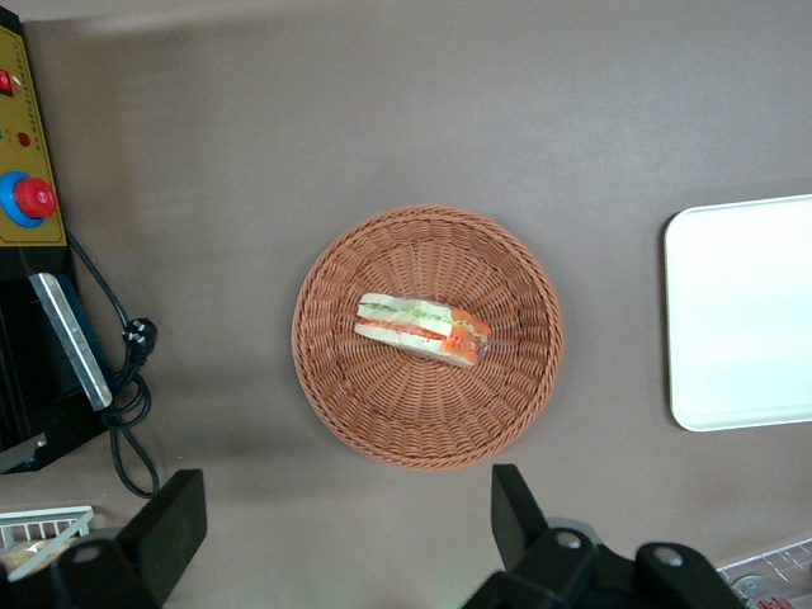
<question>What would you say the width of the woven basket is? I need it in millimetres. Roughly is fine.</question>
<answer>approximately 294 mm</answer>
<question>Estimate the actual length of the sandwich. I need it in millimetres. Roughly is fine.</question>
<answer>approximately 151 mm</answer>
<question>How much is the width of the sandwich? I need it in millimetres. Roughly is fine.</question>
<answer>approximately 52 mm</answer>
